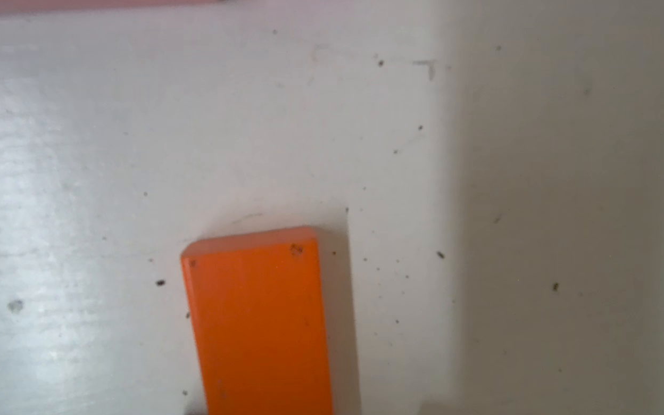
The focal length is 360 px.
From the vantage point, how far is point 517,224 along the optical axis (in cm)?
10.6

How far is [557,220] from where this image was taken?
10.9cm

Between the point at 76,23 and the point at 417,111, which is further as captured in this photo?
the point at 417,111

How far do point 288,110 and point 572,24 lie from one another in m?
0.075

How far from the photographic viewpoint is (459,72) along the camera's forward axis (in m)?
0.096

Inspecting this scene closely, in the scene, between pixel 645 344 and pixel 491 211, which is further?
pixel 645 344

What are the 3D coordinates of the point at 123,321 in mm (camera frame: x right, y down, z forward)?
(-53, 27, 83)

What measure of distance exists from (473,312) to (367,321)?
0.032m

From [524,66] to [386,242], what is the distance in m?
0.054

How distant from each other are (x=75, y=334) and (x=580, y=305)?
144mm

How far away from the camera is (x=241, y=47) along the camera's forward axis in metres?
0.082

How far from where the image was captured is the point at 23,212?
7.5cm

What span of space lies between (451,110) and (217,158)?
0.059 meters

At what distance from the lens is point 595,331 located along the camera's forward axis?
118 millimetres

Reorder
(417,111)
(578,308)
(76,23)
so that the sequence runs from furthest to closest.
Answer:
1. (578,308)
2. (417,111)
3. (76,23)

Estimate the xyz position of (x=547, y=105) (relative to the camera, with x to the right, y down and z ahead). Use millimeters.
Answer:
(56, -24, 103)

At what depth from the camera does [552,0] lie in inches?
3.92

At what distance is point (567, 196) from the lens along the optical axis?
109 millimetres

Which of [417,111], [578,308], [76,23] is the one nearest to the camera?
[76,23]

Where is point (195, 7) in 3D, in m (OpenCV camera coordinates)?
(-0.030, -0.040, 0.079)

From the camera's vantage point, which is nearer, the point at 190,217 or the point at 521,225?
the point at 190,217

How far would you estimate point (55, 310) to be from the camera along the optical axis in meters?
0.079

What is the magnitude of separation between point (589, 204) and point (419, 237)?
0.051 metres
